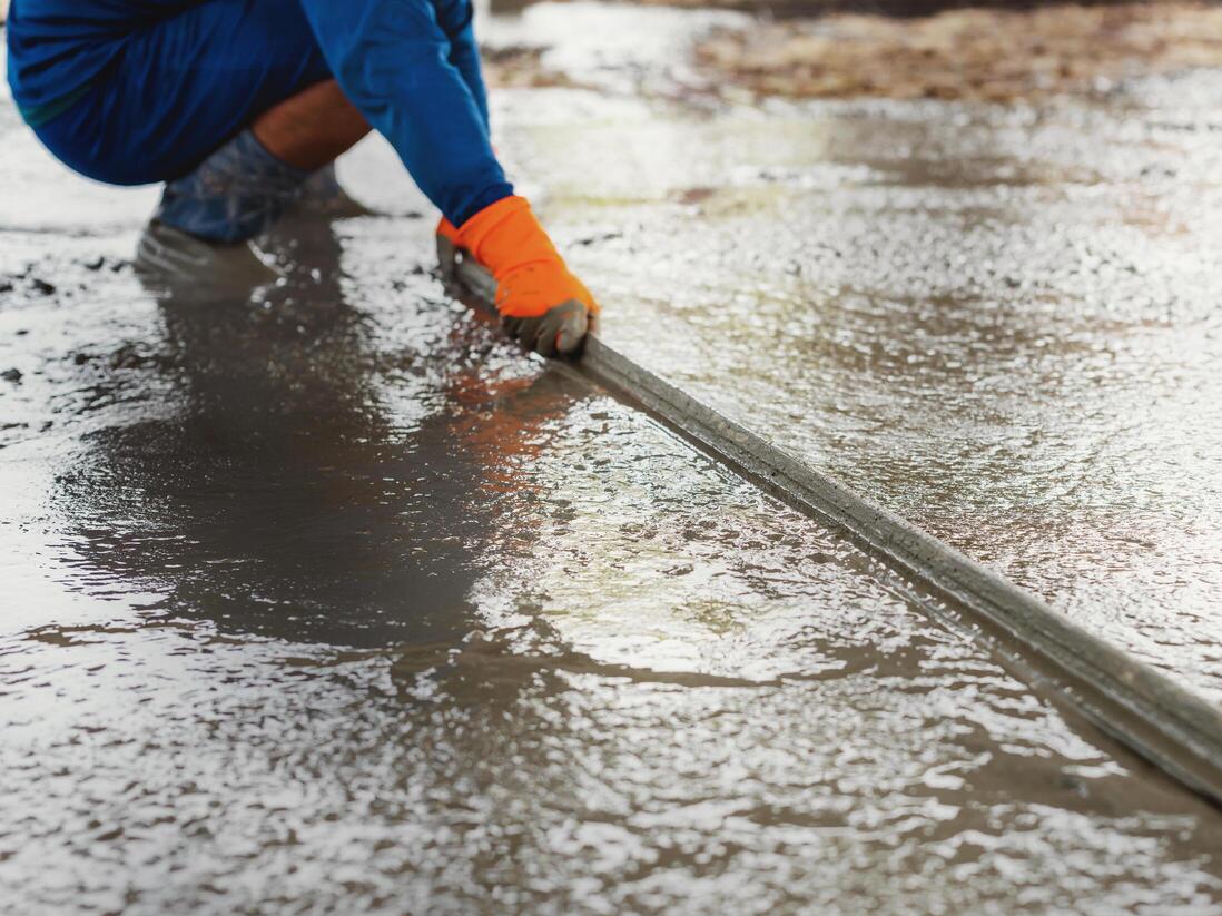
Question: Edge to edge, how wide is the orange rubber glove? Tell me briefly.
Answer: roughly 0.11 m

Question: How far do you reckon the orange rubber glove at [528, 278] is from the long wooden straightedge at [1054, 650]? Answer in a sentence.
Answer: That's roughly 1.11 m.

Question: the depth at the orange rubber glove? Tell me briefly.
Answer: 3.18 m or so.

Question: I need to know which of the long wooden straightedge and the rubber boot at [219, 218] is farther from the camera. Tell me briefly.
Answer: Looks like the rubber boot.

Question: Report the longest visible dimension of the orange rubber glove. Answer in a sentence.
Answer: My estimate is 0.24 m.

